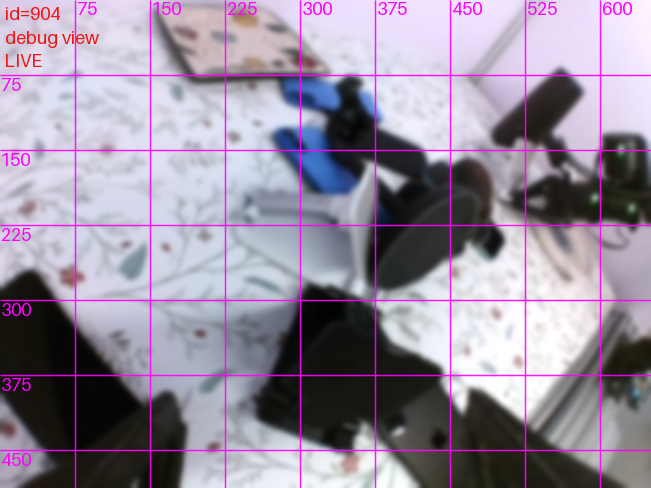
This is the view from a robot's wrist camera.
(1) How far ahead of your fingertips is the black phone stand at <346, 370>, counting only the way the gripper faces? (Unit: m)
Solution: 0.063
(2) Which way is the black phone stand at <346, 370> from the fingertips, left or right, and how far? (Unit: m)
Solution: 0.012 right
